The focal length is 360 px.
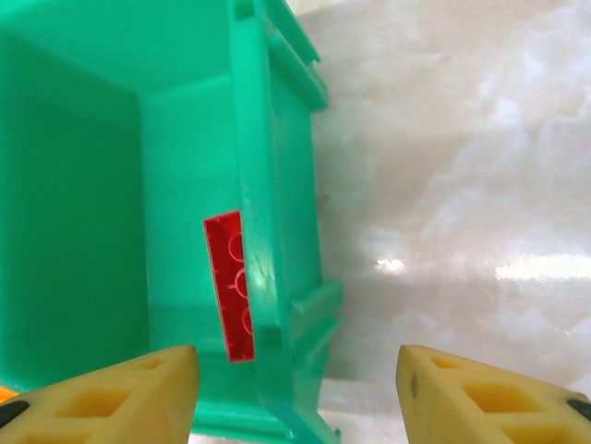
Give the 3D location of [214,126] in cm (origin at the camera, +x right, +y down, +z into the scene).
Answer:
(-4.2, -5.2, 18.8)

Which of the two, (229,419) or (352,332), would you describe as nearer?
(229,419)

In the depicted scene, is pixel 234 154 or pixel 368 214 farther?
pixel 234 154

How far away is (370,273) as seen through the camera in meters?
0.163

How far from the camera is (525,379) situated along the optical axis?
0.231 ft

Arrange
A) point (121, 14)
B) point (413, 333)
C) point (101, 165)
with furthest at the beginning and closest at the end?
point (101, 165), point (413, 333), point (121, 14)

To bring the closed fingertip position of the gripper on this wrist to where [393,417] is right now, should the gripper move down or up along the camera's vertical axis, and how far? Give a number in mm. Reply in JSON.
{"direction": "down", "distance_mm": 49}

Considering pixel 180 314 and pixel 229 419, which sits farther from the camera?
pixel 180 314

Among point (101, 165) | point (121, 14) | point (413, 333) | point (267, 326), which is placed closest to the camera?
point (267, 326)

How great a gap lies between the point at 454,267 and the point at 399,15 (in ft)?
0.371

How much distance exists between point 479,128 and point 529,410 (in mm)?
117

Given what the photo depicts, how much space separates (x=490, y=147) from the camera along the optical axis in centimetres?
14.7

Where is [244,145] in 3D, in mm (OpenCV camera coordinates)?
(-14, -22, 99)

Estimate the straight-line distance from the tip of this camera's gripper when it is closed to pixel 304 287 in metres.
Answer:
0.047

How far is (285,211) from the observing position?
123 millimetres

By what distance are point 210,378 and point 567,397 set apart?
0.135 metres

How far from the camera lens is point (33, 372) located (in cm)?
14.7

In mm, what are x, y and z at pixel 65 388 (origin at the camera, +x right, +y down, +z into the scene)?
(-43, 31, 68)

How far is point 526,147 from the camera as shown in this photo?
143 millimetres

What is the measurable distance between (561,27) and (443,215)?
0.084 metres

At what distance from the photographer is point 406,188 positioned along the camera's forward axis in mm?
158

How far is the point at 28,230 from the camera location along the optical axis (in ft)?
0.482

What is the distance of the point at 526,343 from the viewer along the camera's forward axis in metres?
0.142

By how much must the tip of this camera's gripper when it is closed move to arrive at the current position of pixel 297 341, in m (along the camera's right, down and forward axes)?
(0.000, -0.001, 0.015)

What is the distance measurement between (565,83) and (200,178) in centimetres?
16.5

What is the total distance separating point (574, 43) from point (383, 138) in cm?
7.8

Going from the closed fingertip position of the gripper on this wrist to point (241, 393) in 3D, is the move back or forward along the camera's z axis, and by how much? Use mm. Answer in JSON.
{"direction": "forward", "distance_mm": 51}
